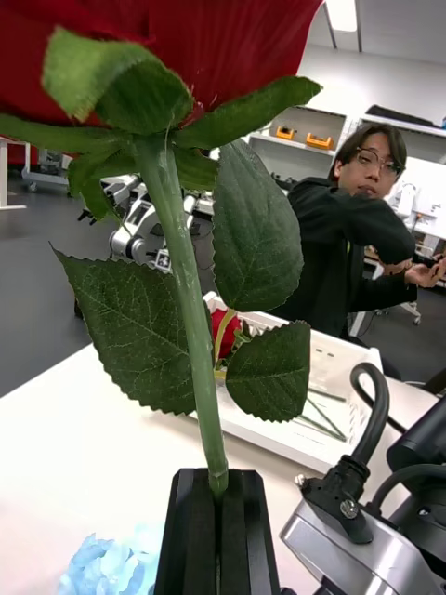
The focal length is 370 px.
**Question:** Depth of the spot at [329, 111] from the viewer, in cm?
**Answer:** Maybe 504.2 centimetres.

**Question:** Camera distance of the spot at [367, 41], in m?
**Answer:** Looks like 4.575 metres.

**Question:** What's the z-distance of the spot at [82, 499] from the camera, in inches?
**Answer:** About 16.7 inches.

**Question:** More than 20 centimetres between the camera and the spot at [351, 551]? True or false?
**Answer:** false

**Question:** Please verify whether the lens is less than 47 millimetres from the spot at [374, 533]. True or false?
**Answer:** false

